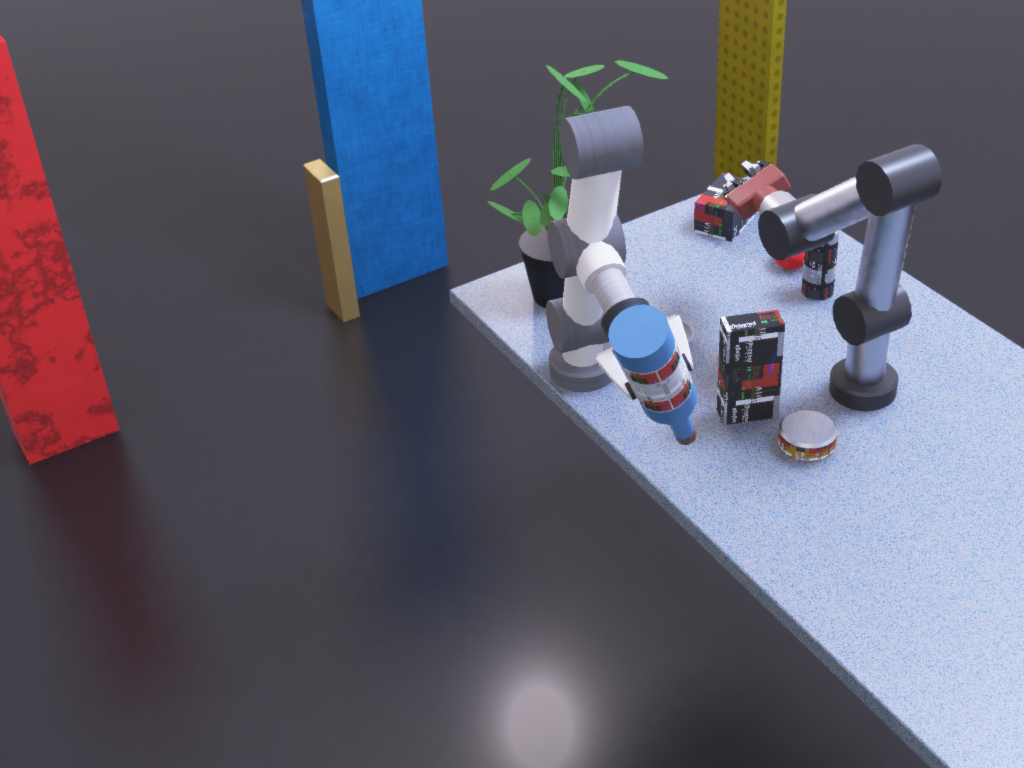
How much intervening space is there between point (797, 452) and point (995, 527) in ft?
0.954

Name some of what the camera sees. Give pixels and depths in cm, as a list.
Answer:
- box (750, 366): 212.7 cm
- can (820, 271): 238.6 cm

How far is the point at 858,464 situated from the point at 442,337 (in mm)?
1725

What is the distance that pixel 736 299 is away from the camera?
8.023ft

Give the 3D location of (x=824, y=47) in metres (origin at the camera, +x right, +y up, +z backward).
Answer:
(1.041, 1.121, -4.834)

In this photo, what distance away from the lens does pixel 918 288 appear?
244.0cm

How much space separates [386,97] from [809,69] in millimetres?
1757

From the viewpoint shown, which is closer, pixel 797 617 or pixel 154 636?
pixel 797 617

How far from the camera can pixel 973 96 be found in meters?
4.508

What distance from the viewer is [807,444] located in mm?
2093

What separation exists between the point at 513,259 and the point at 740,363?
1870 millimetres

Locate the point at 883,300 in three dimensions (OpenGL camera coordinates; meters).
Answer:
(0.534, 0.120, -2.088)

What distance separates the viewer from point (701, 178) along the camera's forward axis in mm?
4214

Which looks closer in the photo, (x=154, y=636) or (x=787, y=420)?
(x=787, y=420)

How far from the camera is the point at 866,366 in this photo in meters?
2.167

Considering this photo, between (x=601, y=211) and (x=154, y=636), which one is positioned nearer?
(x=601, y=211)

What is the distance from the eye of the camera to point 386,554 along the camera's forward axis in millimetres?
3073

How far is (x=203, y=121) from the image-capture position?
467.3cm
